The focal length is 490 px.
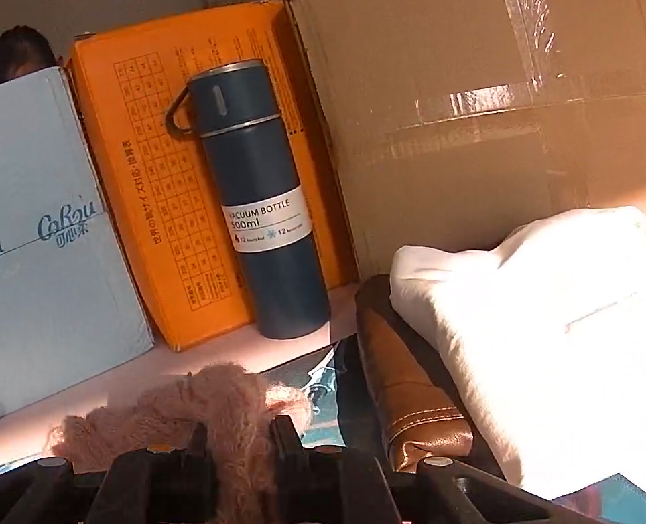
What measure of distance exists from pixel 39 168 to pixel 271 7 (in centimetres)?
26.0

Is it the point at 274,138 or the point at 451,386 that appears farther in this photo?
the point at 274,138

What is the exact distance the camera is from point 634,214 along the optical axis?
14.06 inches

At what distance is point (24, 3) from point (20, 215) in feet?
13.256

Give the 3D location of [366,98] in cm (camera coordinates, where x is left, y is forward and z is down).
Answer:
(-4.0, 40.7, -13.8)

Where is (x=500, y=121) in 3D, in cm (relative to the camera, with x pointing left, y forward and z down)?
(-16.0, 41.4, -12.5)

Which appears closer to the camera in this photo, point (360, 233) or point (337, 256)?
point (360, 233)

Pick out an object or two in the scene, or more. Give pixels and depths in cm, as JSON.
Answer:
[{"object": "white folded garment", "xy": [592, 331], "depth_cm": 23.3}, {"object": "large brown carton", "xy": [512, 110], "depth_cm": 41.2}]

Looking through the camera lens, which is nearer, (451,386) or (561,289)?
(451,386)

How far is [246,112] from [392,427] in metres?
0.249

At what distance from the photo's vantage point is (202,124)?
0.373 m

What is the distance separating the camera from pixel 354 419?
0.290 m

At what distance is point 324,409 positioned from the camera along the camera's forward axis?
0.309 m

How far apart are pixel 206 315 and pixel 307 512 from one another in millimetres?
372

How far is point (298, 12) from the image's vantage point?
1.274 ft

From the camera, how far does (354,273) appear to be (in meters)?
0.507

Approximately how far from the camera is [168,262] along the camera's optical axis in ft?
1.388

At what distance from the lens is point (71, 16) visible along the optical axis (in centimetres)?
331.5
